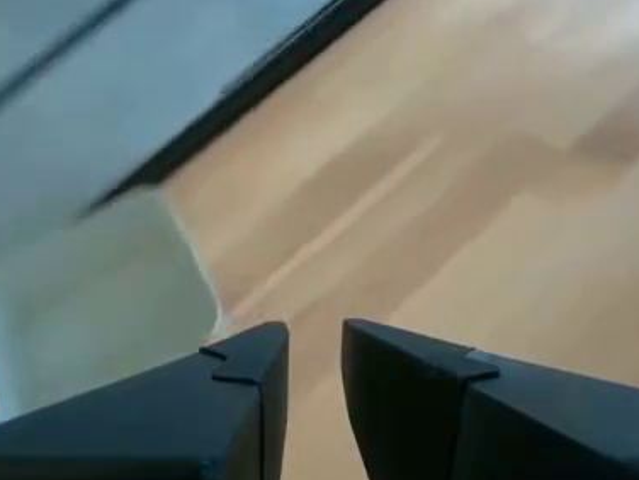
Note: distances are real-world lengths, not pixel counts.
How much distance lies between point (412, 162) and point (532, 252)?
129mm

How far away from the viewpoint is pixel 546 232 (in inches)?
18.98

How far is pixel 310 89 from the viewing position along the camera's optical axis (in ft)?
1.821

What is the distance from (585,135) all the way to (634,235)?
10.0 cm

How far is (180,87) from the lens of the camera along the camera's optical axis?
1.436m

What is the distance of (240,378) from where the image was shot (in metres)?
0.067

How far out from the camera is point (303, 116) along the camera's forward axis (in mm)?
542

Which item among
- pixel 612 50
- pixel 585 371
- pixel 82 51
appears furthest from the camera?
pixel 82 51

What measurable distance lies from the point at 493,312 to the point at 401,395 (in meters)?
0.400

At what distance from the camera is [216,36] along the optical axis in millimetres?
1500

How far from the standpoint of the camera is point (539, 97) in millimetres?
535

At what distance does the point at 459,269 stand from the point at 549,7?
29.4 cm

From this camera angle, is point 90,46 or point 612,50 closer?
point 612,50

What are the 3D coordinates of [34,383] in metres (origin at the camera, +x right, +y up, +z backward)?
(-0.243, -0.122, -0.440)

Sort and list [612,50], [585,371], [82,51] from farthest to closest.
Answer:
[82,51], [612,50], [585,371]

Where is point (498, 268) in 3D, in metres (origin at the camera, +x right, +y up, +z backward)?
(0.145, -0.023, -0.471)

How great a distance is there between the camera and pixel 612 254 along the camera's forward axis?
47.1 centimetres

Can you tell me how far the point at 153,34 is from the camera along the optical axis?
4.990 feet

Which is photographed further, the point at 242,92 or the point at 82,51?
the point at 82,51

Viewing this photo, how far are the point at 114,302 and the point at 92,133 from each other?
106.7cm

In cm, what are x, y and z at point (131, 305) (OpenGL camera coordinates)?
(-16.6, -5.7, -46.7)

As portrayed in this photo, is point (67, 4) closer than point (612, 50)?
No

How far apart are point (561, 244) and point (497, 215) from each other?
55 millimetres
